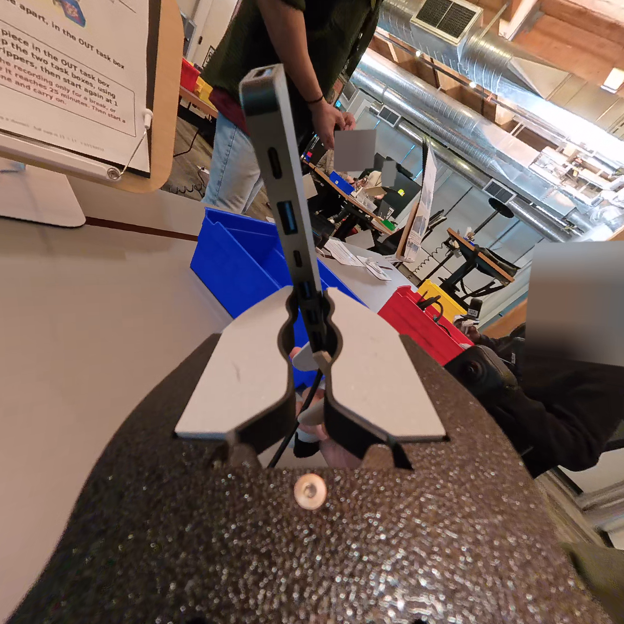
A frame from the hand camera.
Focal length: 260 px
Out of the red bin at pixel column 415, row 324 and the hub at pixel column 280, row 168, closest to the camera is the hub.
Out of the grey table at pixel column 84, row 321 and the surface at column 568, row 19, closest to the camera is the grey table at pixel column 84, row 321.
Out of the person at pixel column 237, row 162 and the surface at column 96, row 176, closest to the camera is the surface at column 96, row 176.
